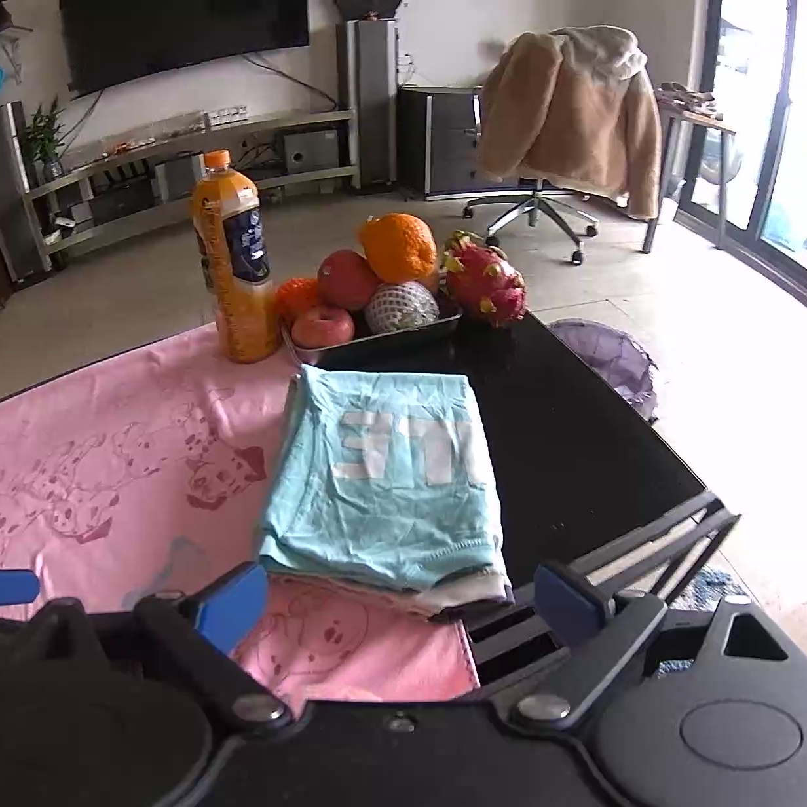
<question>Not the length, the width: how wide is the teal garment? I need it in m. Just the number.</question>
<answer>0.198</answer>
<question>Need to know the nearer one: the teal garment or the pink cloth.</question>
<answer>teal garment</answer>
<question>i need the depth for the orange bottle
I need it in m. Just the number.</question>
<answer>0.511</answer>
